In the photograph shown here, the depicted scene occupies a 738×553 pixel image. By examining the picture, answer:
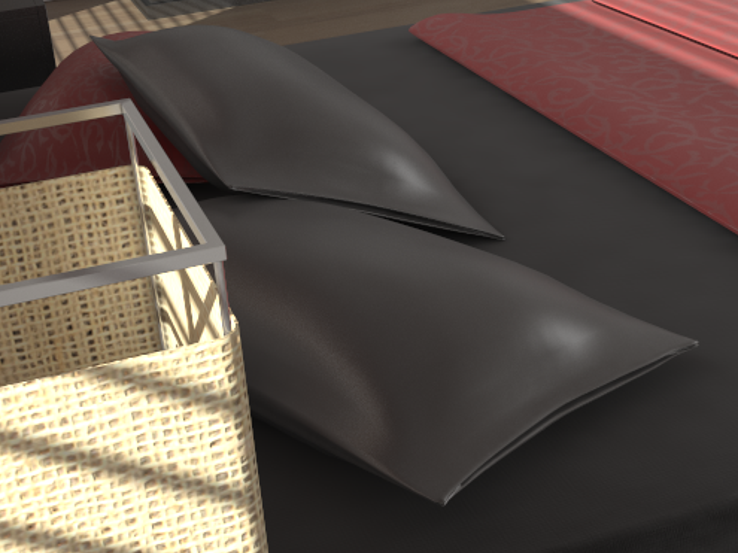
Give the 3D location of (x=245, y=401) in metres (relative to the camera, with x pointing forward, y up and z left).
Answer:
(0.43, -0.04, 0.04)

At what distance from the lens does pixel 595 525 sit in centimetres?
120

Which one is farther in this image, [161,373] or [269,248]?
[269,248]

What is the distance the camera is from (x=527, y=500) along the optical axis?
1241mm

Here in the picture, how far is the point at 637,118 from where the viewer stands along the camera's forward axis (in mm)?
2067

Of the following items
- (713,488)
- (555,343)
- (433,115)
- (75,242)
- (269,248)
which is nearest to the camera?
(75,242)

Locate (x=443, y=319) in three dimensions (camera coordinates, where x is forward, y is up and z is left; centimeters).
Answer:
(130, -4, -7)

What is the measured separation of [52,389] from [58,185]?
0.18 meters

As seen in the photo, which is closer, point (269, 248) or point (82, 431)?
point (82, 431)

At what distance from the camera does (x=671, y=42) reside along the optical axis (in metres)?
2.49

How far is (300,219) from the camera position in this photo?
1524 millimetres

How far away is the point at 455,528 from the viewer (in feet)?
3.97

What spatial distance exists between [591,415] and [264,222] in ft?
1.40

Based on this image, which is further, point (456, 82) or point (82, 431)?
point (456, 82)

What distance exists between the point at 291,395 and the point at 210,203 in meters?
0.40

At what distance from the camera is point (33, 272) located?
0.57 meters

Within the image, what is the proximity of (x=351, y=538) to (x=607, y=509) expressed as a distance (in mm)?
235

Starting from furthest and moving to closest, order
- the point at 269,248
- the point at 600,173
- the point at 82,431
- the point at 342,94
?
the point at 600,173, the point at 342,94, the point at 269,248, the point at 82,431

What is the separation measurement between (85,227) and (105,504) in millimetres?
182

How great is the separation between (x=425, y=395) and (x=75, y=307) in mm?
685

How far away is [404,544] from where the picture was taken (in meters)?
1.19

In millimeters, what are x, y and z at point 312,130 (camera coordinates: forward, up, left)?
(1696, 188, 73)

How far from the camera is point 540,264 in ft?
5.60
